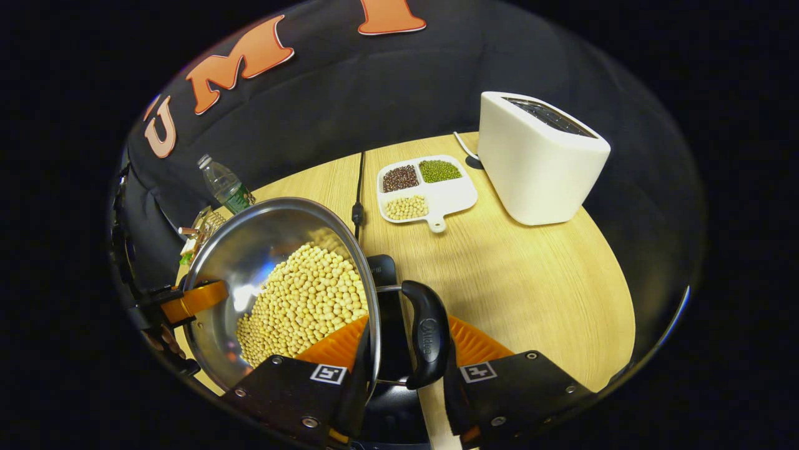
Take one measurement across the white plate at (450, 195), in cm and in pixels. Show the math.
Actual span ≈ 15.1 cm
Edges: (378, 204), (474, 186)
Span in the image = √((474 − 378)² + (204 − 186)²) = 98 px
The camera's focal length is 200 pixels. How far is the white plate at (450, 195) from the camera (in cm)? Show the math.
Depth = focal length × actual span ÷ span in the image = 200 × 15.1 ÷ 98 = 30.8 cm
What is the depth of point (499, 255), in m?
0.22
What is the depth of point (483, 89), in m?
0.34
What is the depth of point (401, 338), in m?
0.15
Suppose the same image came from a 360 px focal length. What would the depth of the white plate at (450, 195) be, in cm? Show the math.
Depth = focal length × actual span ÷ span in the image = 360 × 15.1 ÷ 98 = 55.5 cm
